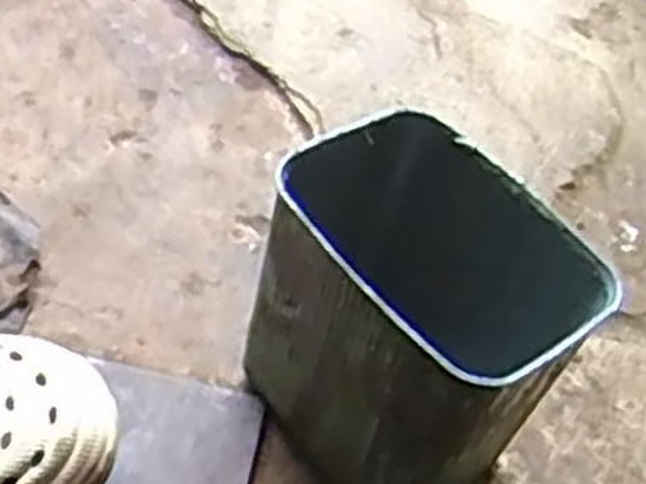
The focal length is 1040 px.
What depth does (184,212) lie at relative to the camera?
0.725 m

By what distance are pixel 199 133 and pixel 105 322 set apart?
0.202 meters

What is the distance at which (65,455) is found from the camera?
490mm

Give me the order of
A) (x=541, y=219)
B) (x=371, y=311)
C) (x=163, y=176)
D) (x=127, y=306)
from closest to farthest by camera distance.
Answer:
1. (x=371, y=311)
2. (x=541, y=219)
3. (x=127, y=306)
4. (x=163, y=176)

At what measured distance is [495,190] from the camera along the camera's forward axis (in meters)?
0.538

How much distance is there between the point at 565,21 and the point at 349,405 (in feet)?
1.800

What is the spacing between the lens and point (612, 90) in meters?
0.877

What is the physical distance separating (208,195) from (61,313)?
0.152 m

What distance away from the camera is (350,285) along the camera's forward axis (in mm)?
474

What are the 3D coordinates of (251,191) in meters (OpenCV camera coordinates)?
(-0.052, -0.036, 0.742)

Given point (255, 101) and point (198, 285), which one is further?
point (255, 101)

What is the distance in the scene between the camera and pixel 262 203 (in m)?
0.734

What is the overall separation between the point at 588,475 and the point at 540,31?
0.457 metres

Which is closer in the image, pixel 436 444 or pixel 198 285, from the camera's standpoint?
pixel 436 444

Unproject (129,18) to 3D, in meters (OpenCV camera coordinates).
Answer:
(-0.165, -0.191, 0.877)

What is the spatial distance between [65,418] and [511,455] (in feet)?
0.881

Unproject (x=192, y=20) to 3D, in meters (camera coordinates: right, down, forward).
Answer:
(-0.113, -0.192, 0.890)

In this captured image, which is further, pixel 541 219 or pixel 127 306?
pixel 127 306

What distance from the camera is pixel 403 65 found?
2.858 feet

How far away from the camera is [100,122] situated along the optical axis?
0.781 m

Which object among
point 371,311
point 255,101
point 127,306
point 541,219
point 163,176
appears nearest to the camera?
point 371,311

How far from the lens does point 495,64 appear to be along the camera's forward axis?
0.886 m

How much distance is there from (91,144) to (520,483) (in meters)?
0.384
